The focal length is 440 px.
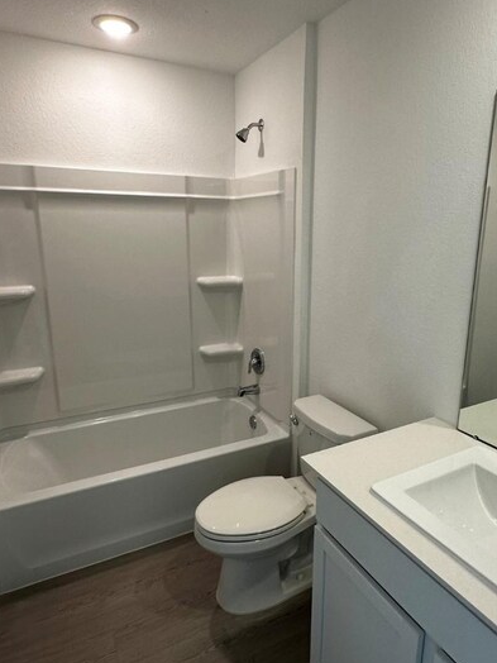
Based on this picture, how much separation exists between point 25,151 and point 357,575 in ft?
7.95

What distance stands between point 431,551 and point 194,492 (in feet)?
5.02

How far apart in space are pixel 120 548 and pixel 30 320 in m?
1.27

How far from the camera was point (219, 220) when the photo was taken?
9.38 feet

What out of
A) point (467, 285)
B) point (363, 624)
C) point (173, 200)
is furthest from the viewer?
point (173, 200)

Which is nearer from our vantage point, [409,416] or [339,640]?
[339,640]

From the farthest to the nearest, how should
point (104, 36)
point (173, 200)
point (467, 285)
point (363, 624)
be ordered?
point (173, 200)
point (104, 36)
point (467, 285)
point (363, 624)

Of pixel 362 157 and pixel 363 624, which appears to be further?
pixel 362 157

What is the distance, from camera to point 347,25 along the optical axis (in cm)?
178

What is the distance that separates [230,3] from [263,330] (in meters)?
1.57

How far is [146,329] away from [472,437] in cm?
195

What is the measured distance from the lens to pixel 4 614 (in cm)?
190

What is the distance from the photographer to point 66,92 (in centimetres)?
236

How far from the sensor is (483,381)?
4.59ft

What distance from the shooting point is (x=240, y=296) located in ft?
9.57

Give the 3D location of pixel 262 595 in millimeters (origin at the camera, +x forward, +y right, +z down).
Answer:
(1847, 65, 1092)

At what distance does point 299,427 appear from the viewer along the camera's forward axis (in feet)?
7.07

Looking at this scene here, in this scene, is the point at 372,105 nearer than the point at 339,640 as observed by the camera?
No

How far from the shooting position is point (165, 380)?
9.51 feet

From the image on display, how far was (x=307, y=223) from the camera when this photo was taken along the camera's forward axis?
2161mm

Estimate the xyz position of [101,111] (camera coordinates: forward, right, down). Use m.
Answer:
(2.45, -0.78, -1.19)

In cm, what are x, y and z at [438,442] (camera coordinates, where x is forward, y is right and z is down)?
(141, 62, 36)

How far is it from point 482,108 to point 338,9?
0.90 meters
